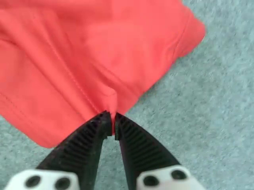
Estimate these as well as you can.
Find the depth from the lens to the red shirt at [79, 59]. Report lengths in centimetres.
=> 17.5 centimetres
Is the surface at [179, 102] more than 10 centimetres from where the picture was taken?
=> Yep
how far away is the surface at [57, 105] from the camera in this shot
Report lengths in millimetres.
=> 180 millimetres
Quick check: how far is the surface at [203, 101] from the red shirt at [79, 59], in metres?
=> 0.171 metres
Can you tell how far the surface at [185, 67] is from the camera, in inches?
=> 8.8 inches
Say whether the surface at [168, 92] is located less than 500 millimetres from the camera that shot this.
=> Yep
